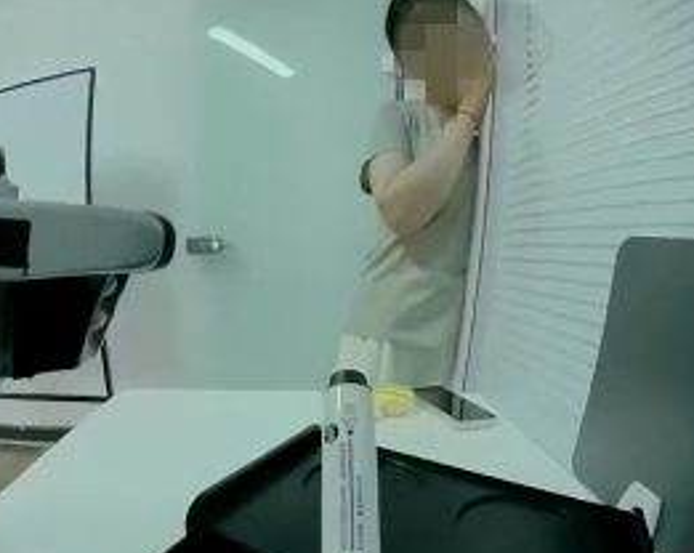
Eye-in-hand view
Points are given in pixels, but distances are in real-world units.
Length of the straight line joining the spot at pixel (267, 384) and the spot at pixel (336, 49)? 146 cm
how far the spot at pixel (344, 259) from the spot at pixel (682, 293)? 148 cm
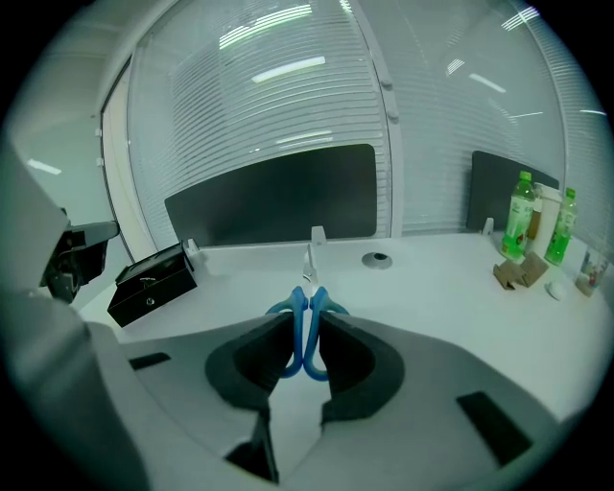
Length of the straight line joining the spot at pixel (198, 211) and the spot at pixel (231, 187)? 19 cm
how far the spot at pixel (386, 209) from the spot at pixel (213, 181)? 52 cm
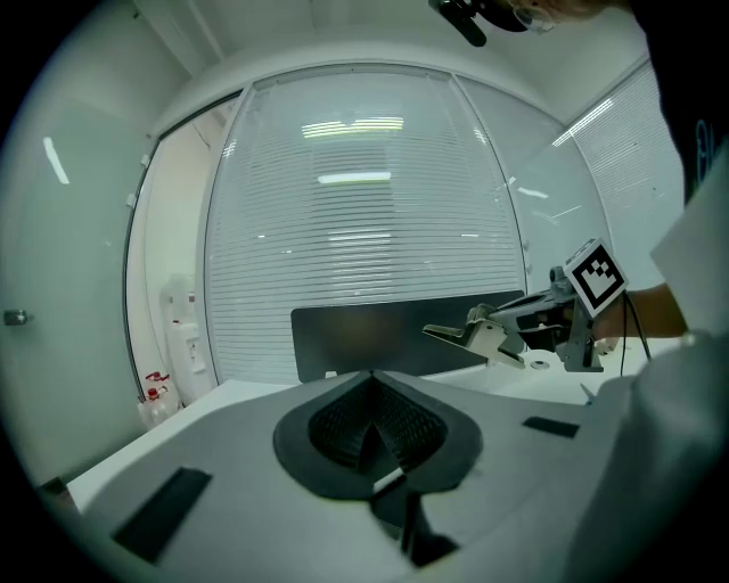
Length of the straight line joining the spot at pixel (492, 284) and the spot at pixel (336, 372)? 61 cm
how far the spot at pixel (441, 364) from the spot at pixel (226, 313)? 75 cm
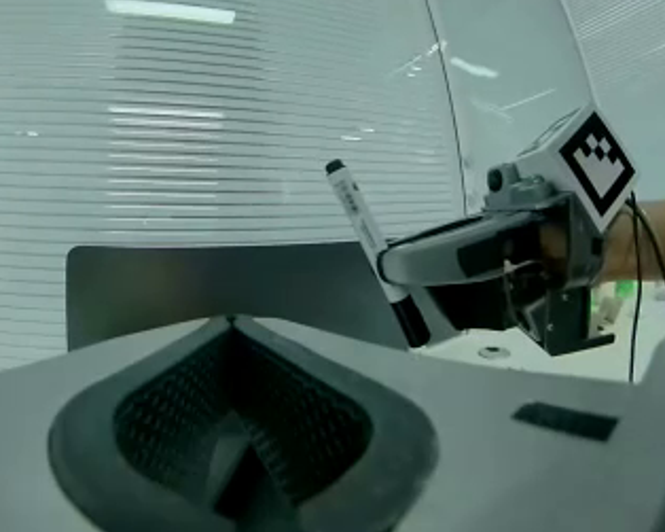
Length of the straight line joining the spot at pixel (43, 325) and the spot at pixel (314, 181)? 54 cm
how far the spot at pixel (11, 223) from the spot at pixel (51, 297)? 14 cm
